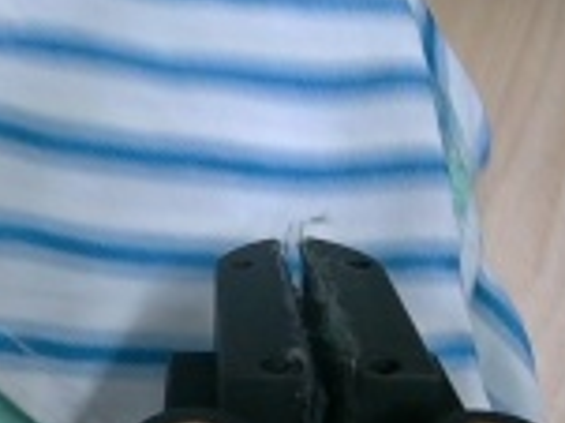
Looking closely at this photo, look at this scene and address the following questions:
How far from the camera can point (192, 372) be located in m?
0.09

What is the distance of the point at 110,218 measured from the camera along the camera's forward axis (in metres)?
0.12

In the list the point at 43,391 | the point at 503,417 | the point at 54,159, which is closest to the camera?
the point at 503,417

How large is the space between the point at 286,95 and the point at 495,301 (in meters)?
0.06

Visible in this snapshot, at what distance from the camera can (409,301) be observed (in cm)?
12.1

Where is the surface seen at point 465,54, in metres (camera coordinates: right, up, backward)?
(0.039, 0.034, -0.181)

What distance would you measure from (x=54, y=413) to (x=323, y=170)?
5.5 cm

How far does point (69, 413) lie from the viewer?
104 mm

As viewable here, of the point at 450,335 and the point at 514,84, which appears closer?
the point at 450,335

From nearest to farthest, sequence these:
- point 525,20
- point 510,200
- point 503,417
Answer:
point 503,417, point 510,200, point 525,20

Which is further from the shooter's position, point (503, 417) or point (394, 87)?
point (394, 87)

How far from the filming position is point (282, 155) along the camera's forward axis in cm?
12.8

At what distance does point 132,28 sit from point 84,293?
2.05 inches

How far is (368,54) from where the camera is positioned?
14.5 cm

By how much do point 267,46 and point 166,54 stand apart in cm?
1.7

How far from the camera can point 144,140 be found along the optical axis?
135 millimetres

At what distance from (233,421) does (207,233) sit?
0.05 meters

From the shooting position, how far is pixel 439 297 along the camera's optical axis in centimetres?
12.1

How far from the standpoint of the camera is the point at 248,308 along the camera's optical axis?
0.287 feet

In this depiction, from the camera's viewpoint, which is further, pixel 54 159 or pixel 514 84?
pixel 514 84

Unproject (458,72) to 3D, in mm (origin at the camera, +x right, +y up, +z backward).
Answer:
(35, 28, -170)

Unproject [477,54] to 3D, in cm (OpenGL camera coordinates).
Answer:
(4.2, 3.4, -18.1)

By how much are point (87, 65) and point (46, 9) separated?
0.55 inches
